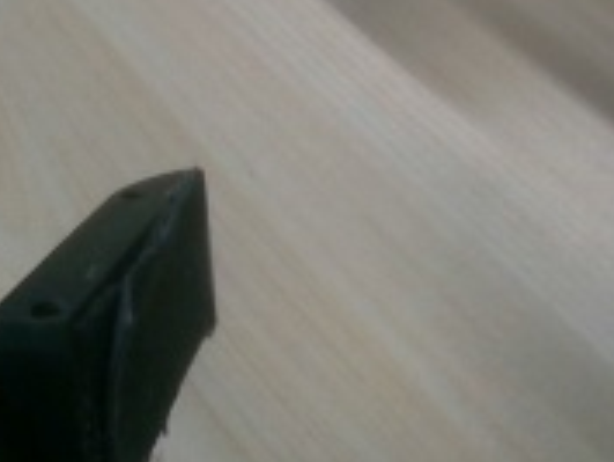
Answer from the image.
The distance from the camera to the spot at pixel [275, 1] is 7.8 in.
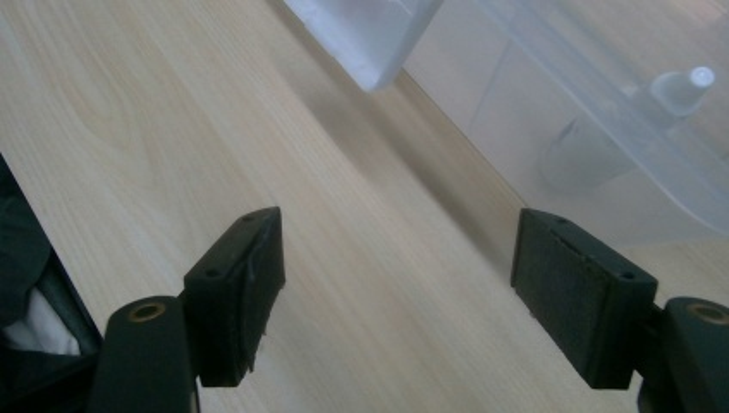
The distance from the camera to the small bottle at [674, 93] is 4.6 in.
